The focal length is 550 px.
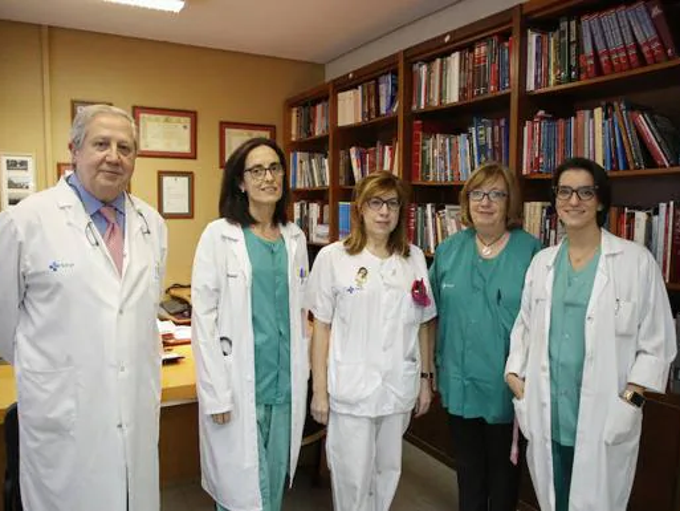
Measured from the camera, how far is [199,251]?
186 centimetres

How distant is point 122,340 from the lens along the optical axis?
4.96 feet

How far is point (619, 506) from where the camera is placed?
5.51 feet

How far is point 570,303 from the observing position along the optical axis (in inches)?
68.0

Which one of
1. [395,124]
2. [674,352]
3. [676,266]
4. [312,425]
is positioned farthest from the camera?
[395,124]

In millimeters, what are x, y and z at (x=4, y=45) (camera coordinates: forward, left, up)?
(3713, 2234, 1396)

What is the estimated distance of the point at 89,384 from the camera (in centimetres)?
148

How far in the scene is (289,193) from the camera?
2066mm

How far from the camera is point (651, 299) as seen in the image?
1635mm

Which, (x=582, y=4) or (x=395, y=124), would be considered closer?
(x=582, y=4)

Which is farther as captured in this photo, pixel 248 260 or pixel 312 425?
pixel 312 425

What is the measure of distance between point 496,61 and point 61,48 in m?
2.98

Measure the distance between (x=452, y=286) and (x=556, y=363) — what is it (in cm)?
45

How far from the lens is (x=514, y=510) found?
1.97 metres

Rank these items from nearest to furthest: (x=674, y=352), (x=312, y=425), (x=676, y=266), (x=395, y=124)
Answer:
(x=674, y=352) → (x=676, y=266) → (x=312, y=425) → (x=395, y=124)

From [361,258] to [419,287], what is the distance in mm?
228

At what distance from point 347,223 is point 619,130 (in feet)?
6.70

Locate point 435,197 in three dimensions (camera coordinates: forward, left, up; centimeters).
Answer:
(346, -60, 37)

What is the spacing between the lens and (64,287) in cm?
145

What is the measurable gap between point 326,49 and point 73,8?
5.92 ft

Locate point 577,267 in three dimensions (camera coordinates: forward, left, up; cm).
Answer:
(177, -77, -4)

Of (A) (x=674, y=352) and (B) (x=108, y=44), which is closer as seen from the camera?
(A) (x=674, y=352)

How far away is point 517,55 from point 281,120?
8.37 feet
